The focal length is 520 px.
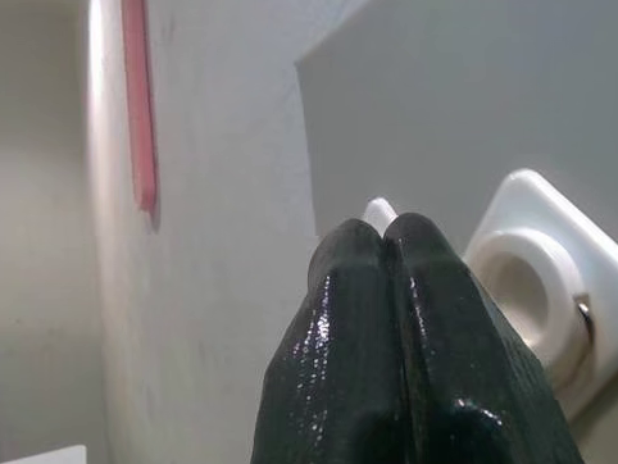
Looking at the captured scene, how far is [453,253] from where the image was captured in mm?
88

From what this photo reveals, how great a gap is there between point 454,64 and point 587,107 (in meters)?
0.04

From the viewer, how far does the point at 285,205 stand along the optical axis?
24.0 cm

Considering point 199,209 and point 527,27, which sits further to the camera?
point 199,209

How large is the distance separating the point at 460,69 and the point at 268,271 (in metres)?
0.16

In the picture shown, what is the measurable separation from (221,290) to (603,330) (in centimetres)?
28.4

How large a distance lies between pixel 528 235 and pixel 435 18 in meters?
0.07

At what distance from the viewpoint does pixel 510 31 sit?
0.11 m

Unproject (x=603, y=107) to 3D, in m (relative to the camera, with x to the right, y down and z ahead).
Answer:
(0.055, -0.023, 0.092)

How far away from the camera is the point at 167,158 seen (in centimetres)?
49.5

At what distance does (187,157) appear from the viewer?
0.42m

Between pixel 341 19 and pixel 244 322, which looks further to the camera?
pixel 244 322

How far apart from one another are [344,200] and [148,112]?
0.43 metres

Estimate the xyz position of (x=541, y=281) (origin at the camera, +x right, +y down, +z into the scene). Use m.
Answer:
(0.046, 0.010, 0.100)

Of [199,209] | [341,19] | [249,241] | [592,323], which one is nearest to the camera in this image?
[592,323]

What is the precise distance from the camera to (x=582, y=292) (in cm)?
9.4

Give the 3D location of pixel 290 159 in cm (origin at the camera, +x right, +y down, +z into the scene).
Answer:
(-0.8, -3.2, 23.1)

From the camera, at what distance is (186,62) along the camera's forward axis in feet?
1.31

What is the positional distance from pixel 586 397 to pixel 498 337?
4.8 centimetres

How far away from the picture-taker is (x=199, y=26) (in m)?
0.36

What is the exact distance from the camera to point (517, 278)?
4.15 inches

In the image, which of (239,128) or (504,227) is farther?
(239,128)

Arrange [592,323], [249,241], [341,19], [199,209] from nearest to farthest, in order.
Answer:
[592,323]
[341,19]
[249,241]
[199,209]
